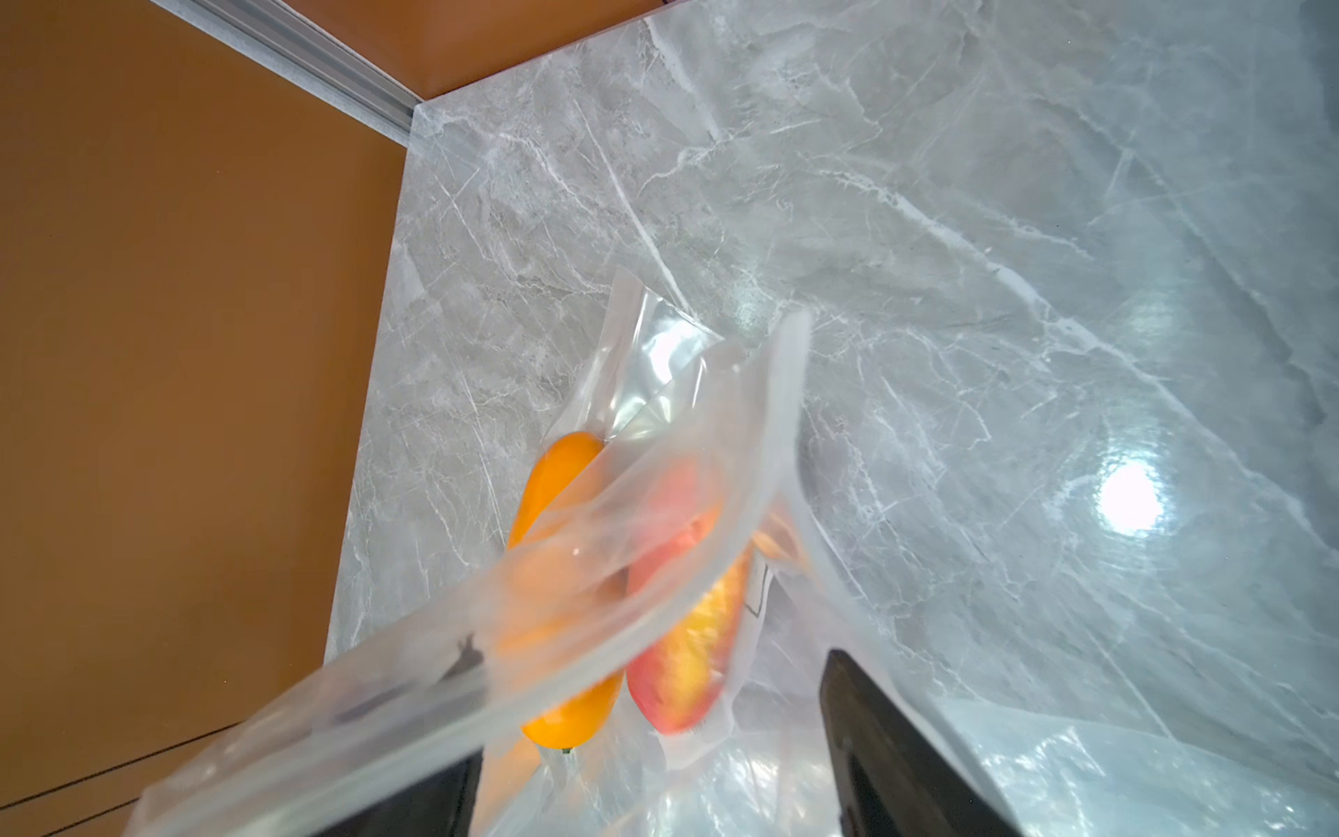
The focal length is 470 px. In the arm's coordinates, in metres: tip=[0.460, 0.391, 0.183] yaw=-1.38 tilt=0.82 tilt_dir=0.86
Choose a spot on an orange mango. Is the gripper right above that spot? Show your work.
Orange mango: at (559, 507)
Where the gripper would land: (841, 566)
Error right in the picture ≈ -0.151 m
Error up in the picture ≈ 0.023 m
Picture right, in the arm's axes = (cos(yaw), sin(yaw)) = (cos(-1.38), sin(-1.38)) = (0.190, -0.982)
Picture up, in the arm's axes = (-sin(yaw), cos(yaw)) = (0.982, 0.190)
Move = error right × picture right + error up × picture up = -0.151 × (0.190, -0.982) + 0.023 × (0.982, 0.190) = (-0.006, 0.153) m
New position = tip + move = (0.460, 0.391) + (-0.006, 0.153) = (0.454, 0.544) m
Length of the move = √((-0.006)² + 0.153²) = 0.153 m
Lined up (within 0.02 m)? 0.153 ≥ 0.02, so no
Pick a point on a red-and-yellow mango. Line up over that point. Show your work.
Red-and-yellow mango: at (688, 653)
Where the gripper would land: (841, 566)
Error right in the picture ≈ -0.059 m
Error up in the picture ≈ -0.036 m
Picture right, in the arm's axes = (cos(yaw), sin(yaw)) = (cos(-1.38), sin(-1.38)) = (0.190, -0.982)
Picture up, in the arm's axes = (-sin(yaw), cos(yaw)) = (0.982, 0.190)
Move = error right × picture right + error up × picture up = -0.059 × (0.190, -0.982) + (-0.036) × (0.982, 0.190) = (-0.047, 0.051) m
New position = tip + move = (0.460, 0.391) + (-0.047, 0.051) = (0.413, 0.442) m
Length of the move = √((-0.047)² + 0.051²) = 0.069 m
Lined up to begin with (within 0.02 m)? 0.069 ≥ 0.02, so no
